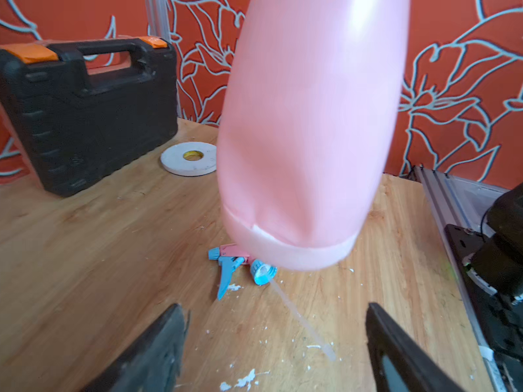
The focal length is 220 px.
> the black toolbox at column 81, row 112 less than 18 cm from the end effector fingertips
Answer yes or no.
no
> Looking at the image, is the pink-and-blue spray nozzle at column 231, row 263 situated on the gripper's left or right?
left
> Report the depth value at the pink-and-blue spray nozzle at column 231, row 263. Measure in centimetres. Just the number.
27.9
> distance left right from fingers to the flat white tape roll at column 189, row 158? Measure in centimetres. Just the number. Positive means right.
-18.5
